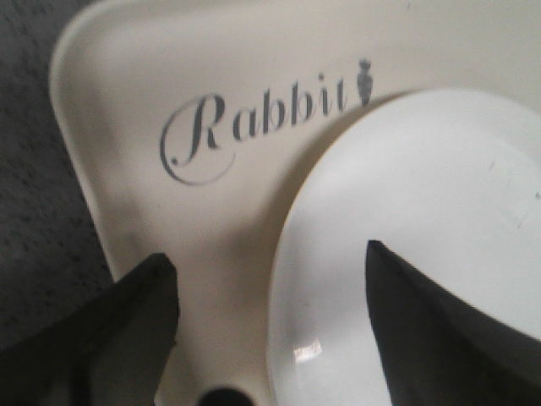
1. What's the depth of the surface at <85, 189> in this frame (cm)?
13.8 centimeters, roughly.
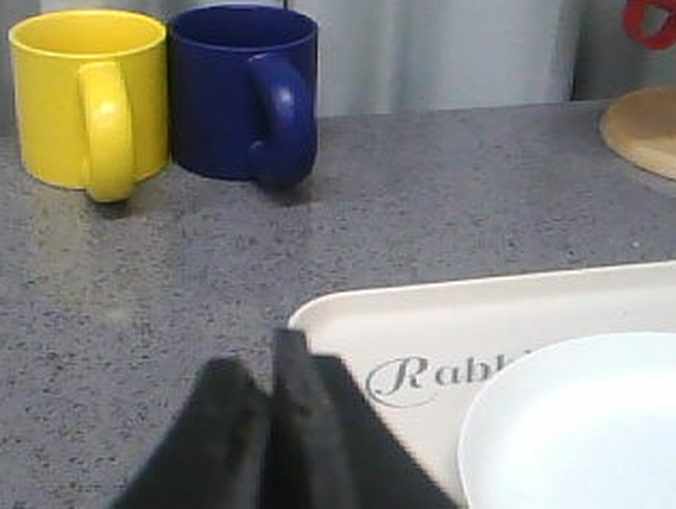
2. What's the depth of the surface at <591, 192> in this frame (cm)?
61.2 centimeters, roughly.
